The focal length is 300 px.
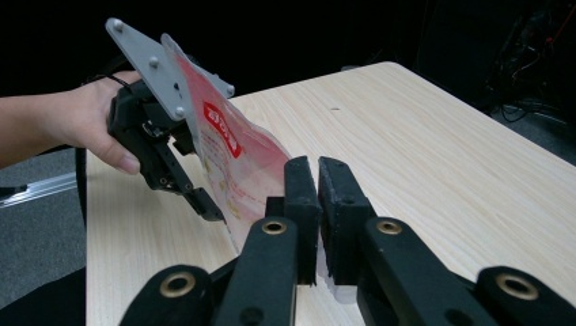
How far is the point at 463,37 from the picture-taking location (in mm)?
1303

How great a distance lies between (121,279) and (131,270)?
10 mm

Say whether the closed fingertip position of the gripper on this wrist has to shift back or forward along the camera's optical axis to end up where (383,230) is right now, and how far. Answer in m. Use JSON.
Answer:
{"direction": "back", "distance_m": 0.042}

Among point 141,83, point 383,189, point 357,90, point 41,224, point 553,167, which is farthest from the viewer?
point 41,224

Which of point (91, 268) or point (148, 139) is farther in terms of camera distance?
point (91, 268)

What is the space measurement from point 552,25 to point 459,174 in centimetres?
163.2

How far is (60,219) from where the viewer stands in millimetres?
1064

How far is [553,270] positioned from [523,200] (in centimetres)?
9.3

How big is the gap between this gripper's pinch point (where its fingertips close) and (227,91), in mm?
154

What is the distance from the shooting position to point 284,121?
1.548 feet

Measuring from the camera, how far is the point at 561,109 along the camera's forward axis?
4.844 ft

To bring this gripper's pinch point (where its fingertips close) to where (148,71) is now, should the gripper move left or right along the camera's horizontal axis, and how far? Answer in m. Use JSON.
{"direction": "left", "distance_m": 0.100}

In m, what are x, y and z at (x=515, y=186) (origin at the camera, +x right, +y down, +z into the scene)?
(0.290, 0.031, 0.372)

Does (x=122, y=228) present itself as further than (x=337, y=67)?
No

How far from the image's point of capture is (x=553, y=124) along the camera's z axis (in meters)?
1.49

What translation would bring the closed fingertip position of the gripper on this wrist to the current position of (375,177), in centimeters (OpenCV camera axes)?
(10.5, 1.2, 27.1)

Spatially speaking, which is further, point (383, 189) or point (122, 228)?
point (383, 189)

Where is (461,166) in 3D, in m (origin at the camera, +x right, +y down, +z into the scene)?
(0.236, 0.005, 0.399)

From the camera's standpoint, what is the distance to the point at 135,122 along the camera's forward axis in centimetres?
23.4

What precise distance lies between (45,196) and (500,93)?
7.006 feet

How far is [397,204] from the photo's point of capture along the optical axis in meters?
0.35

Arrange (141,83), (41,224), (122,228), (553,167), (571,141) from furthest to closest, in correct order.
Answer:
(571,141) → (41,224) → (553,167) → (122,228) → (141,83)

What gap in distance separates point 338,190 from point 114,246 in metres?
0.31

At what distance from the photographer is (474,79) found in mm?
1383

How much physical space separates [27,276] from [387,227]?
123.4 cm

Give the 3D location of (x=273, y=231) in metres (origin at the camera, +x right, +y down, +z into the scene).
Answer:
(-0.003, 0.016, 0.070)

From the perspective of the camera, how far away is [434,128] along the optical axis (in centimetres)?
46.1
